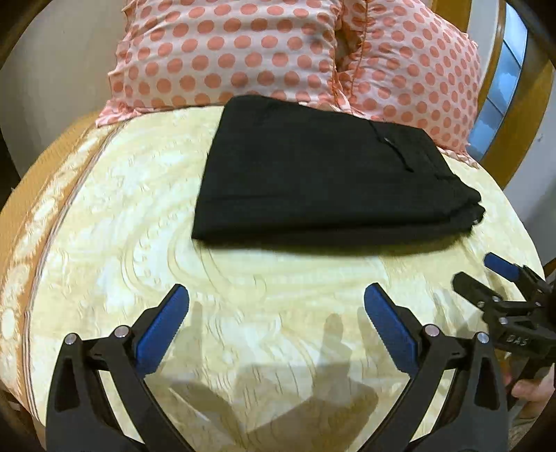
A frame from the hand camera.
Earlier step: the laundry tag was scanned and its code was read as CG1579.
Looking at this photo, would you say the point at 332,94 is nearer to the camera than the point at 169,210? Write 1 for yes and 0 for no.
0
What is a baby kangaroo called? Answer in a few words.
A joey
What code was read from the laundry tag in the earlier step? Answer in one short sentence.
The laundry tag's code was CG1579.
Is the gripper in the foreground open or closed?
The gripper is open.
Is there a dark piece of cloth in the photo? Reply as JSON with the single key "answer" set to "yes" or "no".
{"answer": "yes"}
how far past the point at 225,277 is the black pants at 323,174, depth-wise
5.0 centimeters
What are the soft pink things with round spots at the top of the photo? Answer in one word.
Pillows
